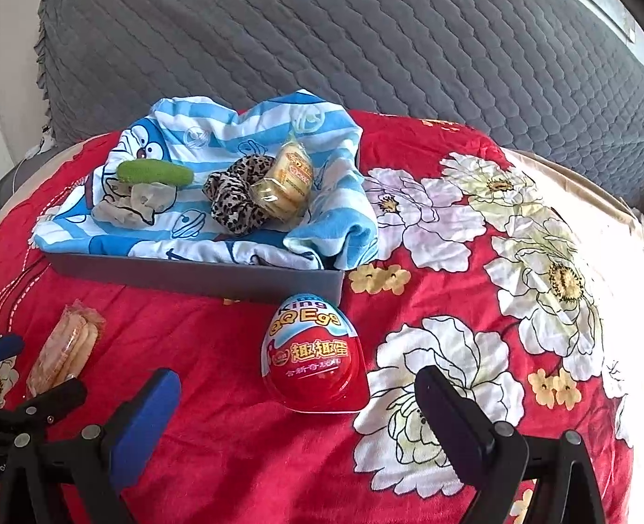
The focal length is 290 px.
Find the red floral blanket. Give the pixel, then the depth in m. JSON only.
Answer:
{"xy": [464, 250], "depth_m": 0.212}

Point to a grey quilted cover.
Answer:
[349,35]

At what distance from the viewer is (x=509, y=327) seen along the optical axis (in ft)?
0.527

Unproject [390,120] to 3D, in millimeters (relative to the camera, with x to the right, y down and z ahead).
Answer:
(111, -226, 407)

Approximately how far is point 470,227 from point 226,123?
295 mm

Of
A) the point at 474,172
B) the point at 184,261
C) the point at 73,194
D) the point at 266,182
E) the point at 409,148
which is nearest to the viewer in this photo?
the point at 184,261

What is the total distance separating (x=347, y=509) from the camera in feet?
0.323

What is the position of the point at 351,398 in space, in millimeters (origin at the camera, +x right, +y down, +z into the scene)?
(15, 65, 127)

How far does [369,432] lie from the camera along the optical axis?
126 mm

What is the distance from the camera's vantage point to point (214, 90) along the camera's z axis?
0.495 m

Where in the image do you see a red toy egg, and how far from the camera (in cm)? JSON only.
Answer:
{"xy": [312, 357], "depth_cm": 12.3}

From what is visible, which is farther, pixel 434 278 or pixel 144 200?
pixel 144 200

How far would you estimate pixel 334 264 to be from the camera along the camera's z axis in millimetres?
161

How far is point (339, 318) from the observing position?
145 mm

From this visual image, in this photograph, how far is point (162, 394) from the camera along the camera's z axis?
84 mm

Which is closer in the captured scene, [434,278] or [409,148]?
[434,278]

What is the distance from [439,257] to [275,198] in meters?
0.131

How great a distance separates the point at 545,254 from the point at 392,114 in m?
0.430

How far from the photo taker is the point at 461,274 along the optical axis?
0.635 feet

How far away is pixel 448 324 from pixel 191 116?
360 mm
